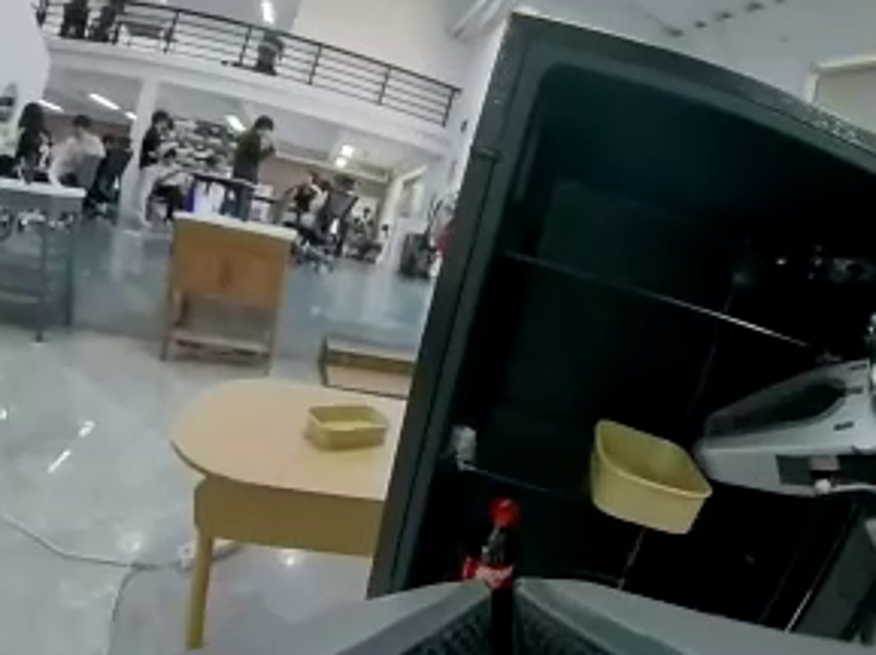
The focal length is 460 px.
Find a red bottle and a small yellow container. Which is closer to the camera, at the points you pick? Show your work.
Red bottle: pixel (495, 559), depth ≈ 46.5 cm
Small yellow container: pixel (638, 495), depth ≈ 38.7 cm
Depths: 38.7 < 46.5
Closer: small yellow container
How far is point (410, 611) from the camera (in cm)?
8.8
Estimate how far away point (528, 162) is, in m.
0.33
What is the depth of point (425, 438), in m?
0.34
